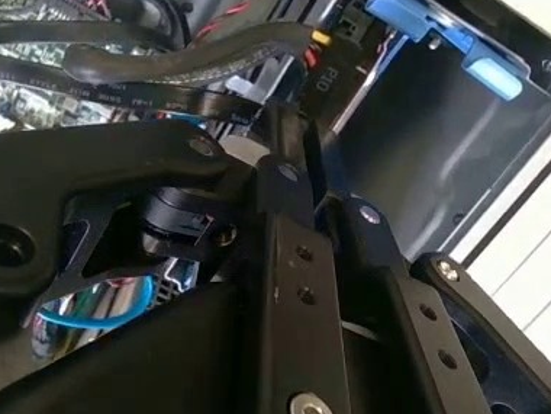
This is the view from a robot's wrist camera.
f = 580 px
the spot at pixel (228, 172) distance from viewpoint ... 11.8 centimetres.
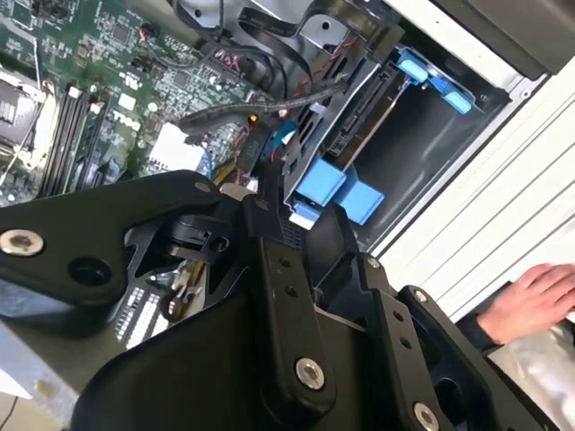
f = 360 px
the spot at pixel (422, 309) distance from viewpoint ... 11.0 centimetres.
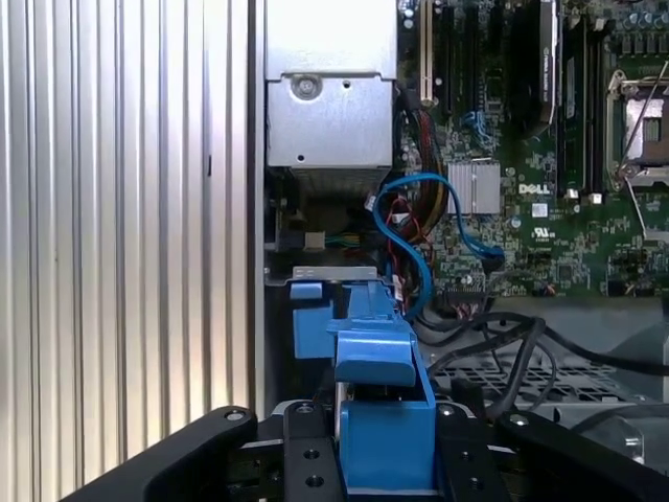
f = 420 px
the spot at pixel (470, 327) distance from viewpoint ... 34.8 centimetres.
